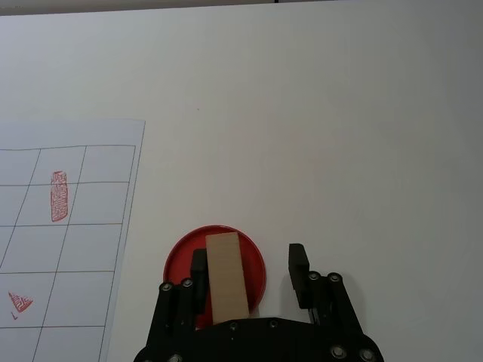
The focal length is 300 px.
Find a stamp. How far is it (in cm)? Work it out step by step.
Pixel: (224, 275)
Endpoints: (209, 279), (243, 275)
Size in the image = √((243 − 209)² + (279 − 275)²) = 34 px
True size ≈ 1.9 cm
Distance = focal length × true size ÷ size in the image = 300 × 1.9 ÷ 34 = 16.8 cm
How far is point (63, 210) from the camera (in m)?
0.226
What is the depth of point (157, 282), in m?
0.204
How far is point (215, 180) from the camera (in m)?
0.237
